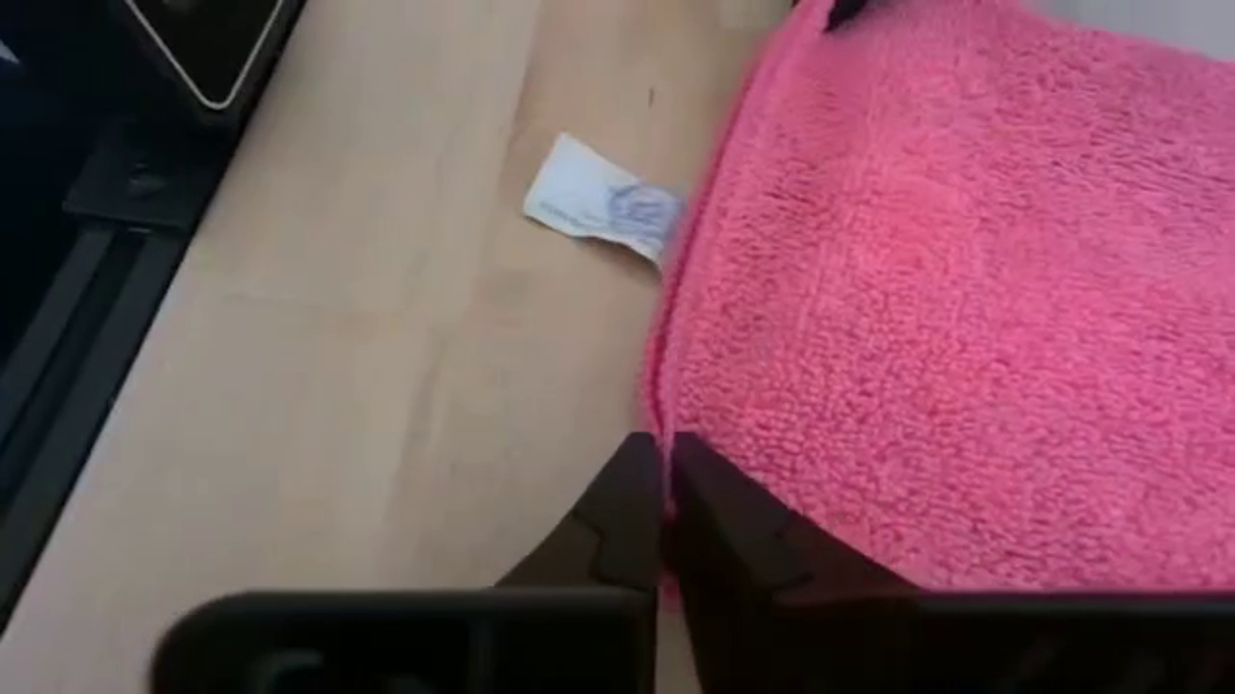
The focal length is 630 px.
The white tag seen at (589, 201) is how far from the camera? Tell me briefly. 5.1 inches, roughly.
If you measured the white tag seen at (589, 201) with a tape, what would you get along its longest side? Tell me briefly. 1.2 inches end to end.
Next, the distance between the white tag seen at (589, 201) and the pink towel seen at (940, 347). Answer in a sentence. That's roughly 2.9 inches.
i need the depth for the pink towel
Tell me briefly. Looks like 4.7 inches.
